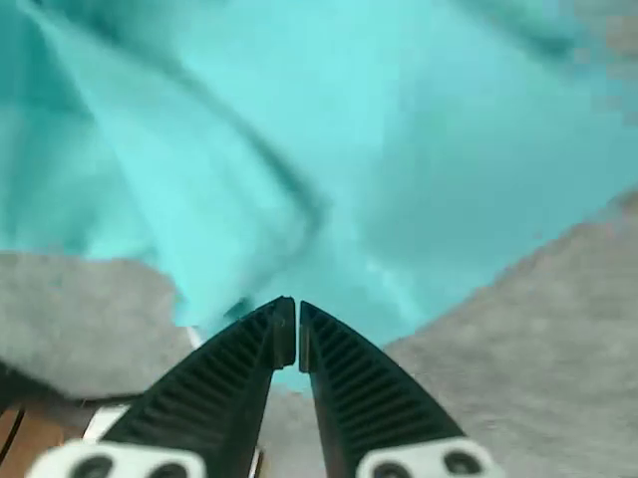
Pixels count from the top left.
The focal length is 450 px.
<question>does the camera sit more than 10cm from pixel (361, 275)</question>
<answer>Yes.</answer>
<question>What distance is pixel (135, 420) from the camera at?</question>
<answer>8.3cm.</answer>
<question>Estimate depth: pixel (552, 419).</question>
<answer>22.6cm.</answer>
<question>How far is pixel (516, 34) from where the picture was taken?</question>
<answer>12.7cm.</answer>
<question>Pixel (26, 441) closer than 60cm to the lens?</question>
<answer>Yes.</answer>
